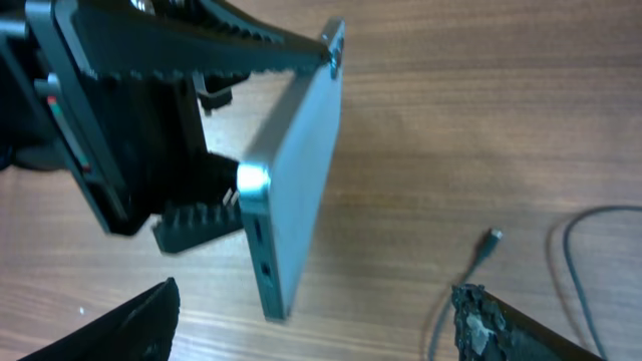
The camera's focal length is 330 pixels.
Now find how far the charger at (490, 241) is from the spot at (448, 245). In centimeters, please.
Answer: 4.0 centimeters.
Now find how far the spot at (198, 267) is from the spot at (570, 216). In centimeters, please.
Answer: 40.7 centimeters.
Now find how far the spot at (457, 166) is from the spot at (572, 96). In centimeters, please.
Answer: 13.8 centimeters.
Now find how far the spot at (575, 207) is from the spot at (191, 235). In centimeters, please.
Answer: 35.7 centimeters.
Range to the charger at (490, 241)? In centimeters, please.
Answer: 32.8 centimeters.
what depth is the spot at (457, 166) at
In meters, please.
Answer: 0.350 meters.
